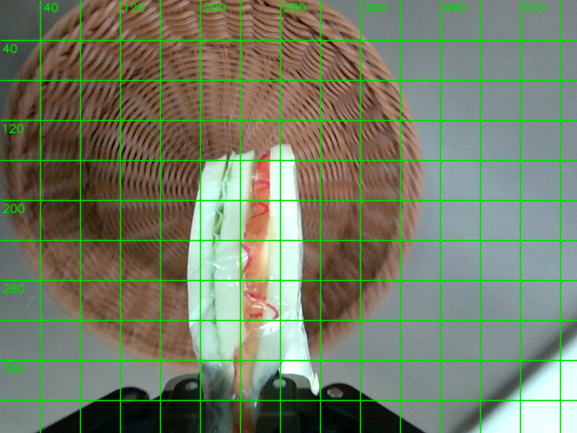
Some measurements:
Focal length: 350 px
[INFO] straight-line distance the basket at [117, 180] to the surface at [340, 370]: 28.5cm
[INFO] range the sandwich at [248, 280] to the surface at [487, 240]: 28.8cm
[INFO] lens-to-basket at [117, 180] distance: 28.0cm
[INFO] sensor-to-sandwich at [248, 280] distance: 13.2cm
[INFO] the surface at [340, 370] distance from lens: 36.9cm
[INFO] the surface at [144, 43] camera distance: 24.2cm
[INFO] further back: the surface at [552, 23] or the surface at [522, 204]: the surface at [522, 204]
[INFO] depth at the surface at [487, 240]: 33.5cm
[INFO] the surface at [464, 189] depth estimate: 31.8cm
